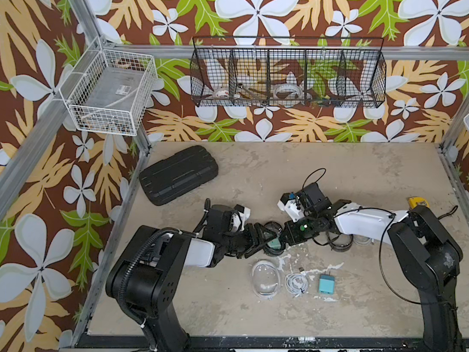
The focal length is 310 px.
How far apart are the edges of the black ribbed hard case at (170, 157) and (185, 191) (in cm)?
14.2
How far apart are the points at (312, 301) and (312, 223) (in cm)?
24.0
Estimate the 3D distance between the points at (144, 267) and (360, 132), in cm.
95.5
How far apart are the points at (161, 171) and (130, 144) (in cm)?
22.7
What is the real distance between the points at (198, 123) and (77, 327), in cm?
74.1
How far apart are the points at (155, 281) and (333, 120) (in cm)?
88.6
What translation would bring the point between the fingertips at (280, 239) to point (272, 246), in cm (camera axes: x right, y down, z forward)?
-2.2, 1.6, -3.3
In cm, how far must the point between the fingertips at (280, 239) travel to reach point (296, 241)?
10.9
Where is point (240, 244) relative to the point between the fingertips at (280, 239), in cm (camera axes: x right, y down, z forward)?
-10.7, -0.7, -10.9
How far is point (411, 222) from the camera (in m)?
0.590
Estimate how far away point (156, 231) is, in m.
0.548
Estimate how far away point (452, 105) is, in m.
1.135
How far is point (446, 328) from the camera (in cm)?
61.3
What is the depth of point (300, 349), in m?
0.791
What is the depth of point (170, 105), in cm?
112.9
